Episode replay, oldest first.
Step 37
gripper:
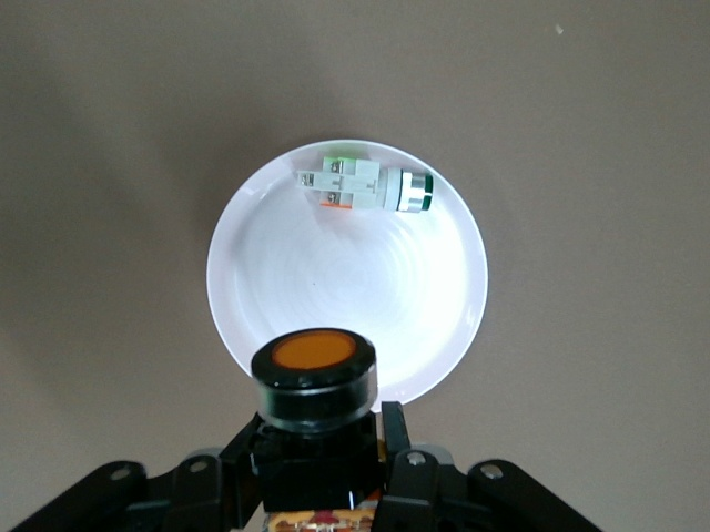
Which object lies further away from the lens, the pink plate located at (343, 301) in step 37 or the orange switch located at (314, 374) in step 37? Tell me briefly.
The pink plate is more distant.
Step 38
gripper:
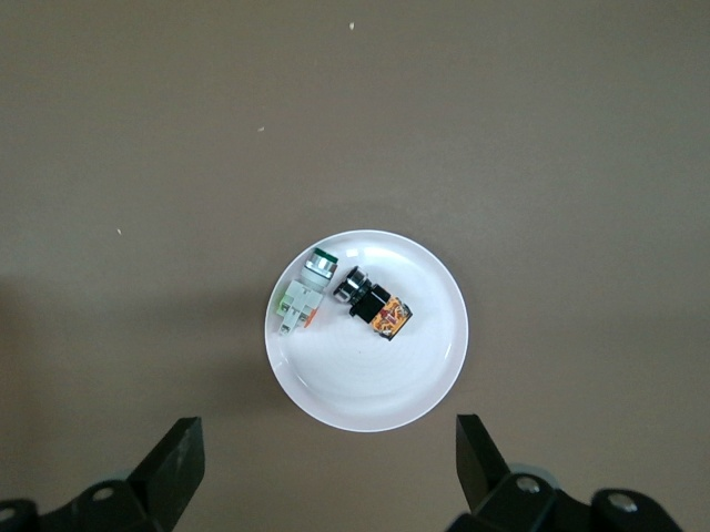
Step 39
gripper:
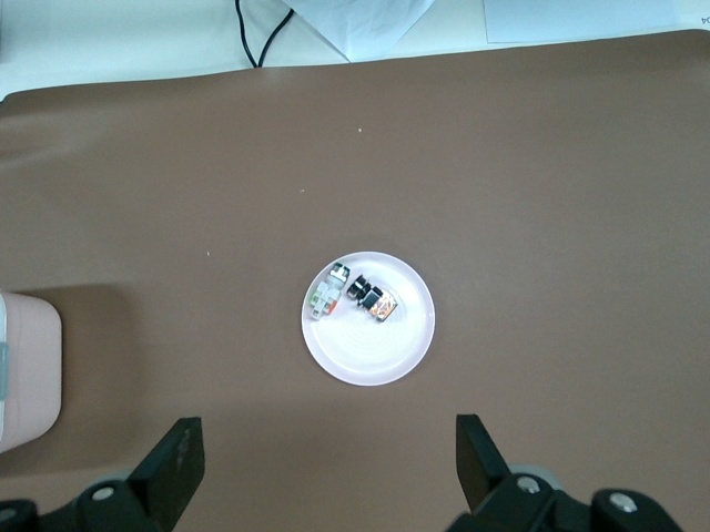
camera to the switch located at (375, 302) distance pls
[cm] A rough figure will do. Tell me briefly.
Somewhere near 59 cm.
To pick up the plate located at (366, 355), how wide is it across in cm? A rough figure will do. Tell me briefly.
Around 19 cm, I'd say.
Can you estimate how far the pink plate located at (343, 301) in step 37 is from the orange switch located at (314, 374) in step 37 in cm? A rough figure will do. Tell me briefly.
approx 19 cm
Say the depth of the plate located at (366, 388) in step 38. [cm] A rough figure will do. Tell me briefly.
That's 41 cm.
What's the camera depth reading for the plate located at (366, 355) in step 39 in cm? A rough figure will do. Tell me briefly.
Approximately 60 cm.
